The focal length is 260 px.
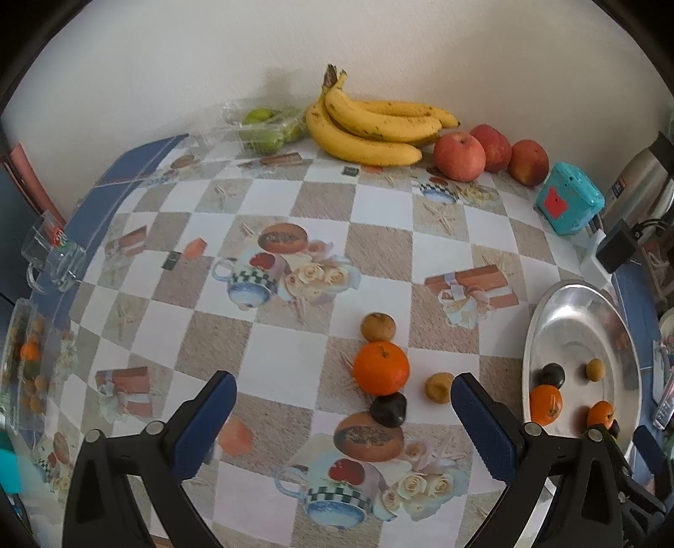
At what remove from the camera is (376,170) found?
30.9 cm

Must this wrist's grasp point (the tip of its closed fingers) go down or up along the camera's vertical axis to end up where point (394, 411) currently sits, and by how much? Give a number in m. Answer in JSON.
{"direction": "down", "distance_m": 0.045}

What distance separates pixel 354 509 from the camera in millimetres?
146

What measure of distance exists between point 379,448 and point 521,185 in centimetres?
42.1

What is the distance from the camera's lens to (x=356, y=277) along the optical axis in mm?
236

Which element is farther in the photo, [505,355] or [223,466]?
[505,355]

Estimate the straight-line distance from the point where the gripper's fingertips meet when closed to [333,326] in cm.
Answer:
8.6

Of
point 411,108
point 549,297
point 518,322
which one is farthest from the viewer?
point 411,108

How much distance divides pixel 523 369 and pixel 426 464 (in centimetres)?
10.5

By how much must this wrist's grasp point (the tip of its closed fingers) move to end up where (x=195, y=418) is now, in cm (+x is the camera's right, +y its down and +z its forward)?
(-4.8, 0.5, -6.2)

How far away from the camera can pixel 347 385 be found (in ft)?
0.632

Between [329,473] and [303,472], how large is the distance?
0.062ft

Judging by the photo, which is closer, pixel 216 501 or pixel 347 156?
pixel 216 501

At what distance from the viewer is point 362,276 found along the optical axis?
23.6cm

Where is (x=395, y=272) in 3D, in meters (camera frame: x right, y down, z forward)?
(0.051, -0.023, 0.238)

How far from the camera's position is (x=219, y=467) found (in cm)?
15.7

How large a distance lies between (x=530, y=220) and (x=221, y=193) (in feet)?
1.380

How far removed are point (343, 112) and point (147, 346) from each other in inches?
14.08

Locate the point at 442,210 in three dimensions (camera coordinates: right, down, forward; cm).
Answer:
(11.8, -10.0, 27.4)

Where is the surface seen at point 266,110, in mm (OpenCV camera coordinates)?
(-130, -324, 351)

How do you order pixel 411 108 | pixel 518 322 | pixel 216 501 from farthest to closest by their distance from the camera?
1. pixel 411 108
2. pixel 518 322
3. pixel 216 501

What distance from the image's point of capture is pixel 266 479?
155 mm

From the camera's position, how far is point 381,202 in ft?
0.910

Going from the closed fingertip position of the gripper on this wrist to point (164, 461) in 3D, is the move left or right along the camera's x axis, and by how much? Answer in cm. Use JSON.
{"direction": "left", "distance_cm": 4.8}

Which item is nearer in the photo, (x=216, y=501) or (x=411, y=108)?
(x=216, y=501)

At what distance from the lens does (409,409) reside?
183 mm

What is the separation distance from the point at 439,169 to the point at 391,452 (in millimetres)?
336
